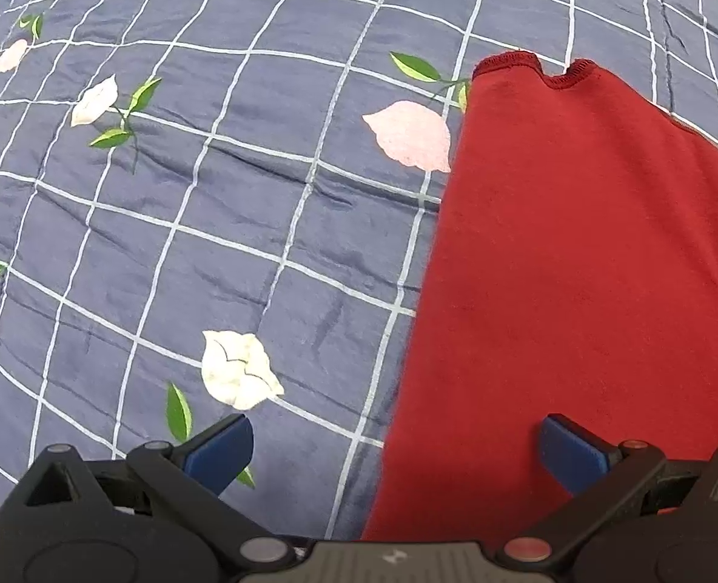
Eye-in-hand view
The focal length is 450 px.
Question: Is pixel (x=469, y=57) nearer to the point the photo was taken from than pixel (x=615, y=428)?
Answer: no

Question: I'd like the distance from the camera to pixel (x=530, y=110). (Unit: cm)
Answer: Close to 20.0 cm.

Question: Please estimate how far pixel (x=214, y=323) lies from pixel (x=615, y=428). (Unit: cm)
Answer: My estimate is 20.1 cm.

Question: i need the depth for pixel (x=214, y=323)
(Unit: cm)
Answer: I'd estimate 23.2 cm.

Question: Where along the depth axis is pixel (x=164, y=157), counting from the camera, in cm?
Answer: About 25.5 cm from the camera.

